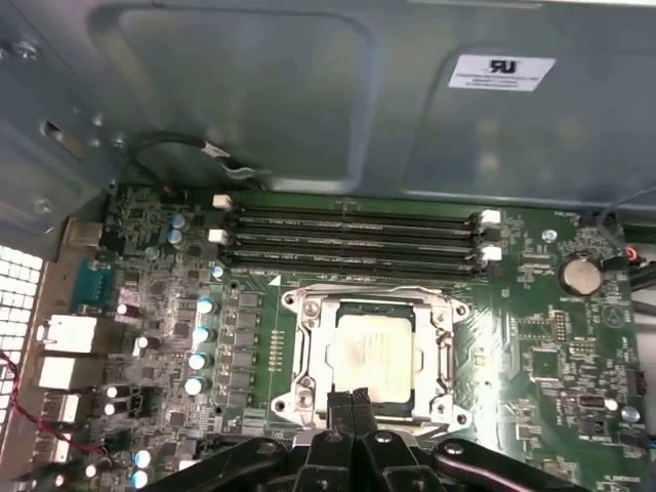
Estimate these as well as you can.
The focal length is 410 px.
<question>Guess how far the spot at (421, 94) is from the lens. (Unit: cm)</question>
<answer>14.8</answer>
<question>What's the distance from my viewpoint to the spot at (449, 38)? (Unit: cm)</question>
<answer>12.1</answer>
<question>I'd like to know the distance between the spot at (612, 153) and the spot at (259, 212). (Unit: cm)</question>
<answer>17.6</answer>
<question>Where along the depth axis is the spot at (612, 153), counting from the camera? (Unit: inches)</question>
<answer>7.0</answer>
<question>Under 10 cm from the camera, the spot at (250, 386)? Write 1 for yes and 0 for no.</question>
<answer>0</answer>
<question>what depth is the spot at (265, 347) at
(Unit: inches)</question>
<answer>8.6</answer>
